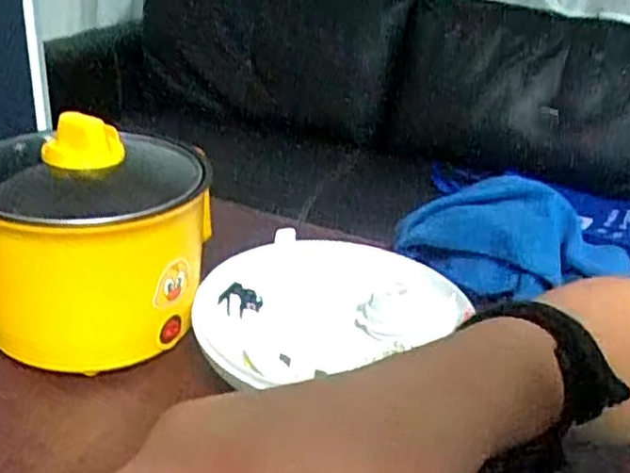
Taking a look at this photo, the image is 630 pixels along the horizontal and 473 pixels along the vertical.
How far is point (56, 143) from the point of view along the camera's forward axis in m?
0.483

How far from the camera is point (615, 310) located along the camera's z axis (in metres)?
0.377

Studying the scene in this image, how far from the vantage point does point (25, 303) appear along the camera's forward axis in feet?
1.531

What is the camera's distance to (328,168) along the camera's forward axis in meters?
0.543

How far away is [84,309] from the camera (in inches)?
18.30

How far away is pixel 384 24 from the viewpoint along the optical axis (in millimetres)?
285

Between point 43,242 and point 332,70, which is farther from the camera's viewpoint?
point 43,242

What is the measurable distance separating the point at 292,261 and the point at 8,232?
254mm

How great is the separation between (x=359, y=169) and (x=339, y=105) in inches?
3.10

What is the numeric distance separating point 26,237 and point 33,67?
1.172 feet

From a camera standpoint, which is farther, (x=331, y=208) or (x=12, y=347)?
(x=331, y=208)

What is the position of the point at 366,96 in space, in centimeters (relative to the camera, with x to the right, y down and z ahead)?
(2.8, -7.7, 39.5)

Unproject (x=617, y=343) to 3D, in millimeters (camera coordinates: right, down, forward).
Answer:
(159, 56, 386)

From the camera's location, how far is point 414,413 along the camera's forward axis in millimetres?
208

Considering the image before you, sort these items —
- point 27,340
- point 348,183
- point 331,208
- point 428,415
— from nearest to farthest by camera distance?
point 428,415 → point 27,340 → point 348,183 → point 331,208

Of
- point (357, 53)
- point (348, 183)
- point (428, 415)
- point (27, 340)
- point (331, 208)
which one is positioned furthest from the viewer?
point (331, 208)

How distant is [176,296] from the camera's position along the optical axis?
500 millimetres

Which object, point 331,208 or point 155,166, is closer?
point 155,166

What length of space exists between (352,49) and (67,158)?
23.4 centimetres

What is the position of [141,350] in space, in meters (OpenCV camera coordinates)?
(-0.123, 0.081, 0.504)

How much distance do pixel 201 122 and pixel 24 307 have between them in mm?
263

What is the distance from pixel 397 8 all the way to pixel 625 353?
23.6cm

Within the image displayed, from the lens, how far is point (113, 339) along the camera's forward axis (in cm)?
48.4
